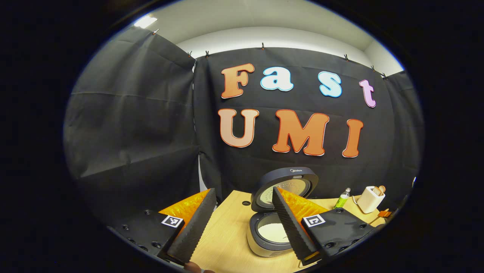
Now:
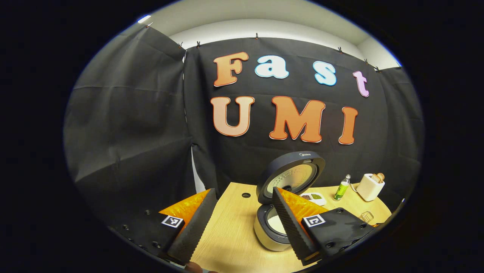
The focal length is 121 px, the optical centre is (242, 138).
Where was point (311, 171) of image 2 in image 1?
[304, 186]
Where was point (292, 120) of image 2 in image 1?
[295, 133]
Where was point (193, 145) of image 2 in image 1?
[200, 153]
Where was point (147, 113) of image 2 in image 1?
[157, 121]
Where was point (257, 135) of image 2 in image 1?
[261, 147]
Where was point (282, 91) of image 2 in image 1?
[286, 104]
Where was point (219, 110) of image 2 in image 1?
[225, 121]
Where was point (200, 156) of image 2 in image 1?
[206, 164]
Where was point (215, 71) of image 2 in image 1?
[223, 83]
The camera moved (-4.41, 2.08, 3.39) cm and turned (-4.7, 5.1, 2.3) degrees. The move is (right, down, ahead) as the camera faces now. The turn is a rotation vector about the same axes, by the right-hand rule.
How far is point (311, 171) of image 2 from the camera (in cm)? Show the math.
In image 1: (304, 186)
Lens distortion: too large to triangulate
Depth by eye ≈ 36.1 cm
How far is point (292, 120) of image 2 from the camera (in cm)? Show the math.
In image 1: (295, 133)
Lens distortion: small
Without the rotation = (295, 133) rotated by (4.7, -5.1, -2.3) degrees = (283, 121)
Parallax in x = 283 − 292 = -9 px, too small to triangulate
Depth by eye ≈ 72.6 cm
